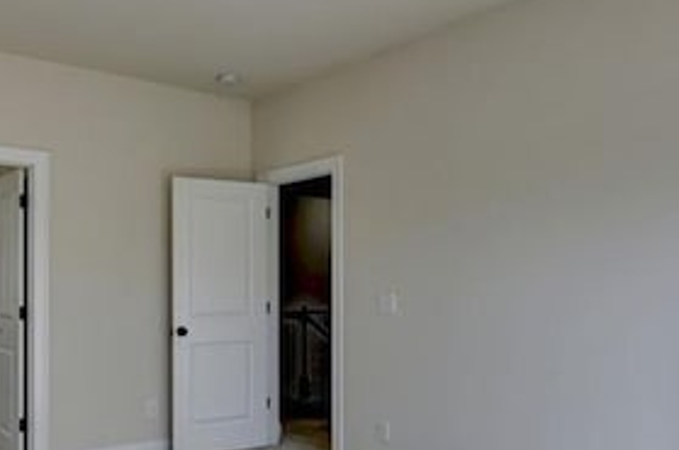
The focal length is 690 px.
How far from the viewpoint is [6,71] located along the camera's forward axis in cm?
423

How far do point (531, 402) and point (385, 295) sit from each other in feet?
3.79

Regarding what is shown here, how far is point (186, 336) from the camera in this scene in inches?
188

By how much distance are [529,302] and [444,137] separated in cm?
106

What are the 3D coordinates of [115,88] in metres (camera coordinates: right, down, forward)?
(-1.56, -0.93, 4.72)

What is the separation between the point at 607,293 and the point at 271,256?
108 inches

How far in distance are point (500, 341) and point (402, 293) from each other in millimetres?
740

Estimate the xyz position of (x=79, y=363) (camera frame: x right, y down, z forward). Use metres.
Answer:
(-1.73, 0.93, 4.41)

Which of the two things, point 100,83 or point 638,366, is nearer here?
point 638,366

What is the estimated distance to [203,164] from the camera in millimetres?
5167

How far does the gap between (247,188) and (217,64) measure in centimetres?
99

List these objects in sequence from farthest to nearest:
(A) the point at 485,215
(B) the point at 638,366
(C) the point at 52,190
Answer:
(C) the point at 52,190
(A) the point at 485,215
(B) the point at 638,366

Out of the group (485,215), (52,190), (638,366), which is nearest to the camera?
(638,366)

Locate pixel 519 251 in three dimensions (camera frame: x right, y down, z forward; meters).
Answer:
(0.89, 0.14, 3.51)

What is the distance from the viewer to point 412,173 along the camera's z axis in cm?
411

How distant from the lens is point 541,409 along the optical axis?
3354mm

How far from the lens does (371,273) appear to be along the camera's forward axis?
14.3 ft

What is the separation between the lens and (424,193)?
13.2 feet

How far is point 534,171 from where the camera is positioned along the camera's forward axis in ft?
11.4

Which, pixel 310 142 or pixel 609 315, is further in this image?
pixel 310 142

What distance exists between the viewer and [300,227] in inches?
281

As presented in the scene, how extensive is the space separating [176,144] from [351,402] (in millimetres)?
2241
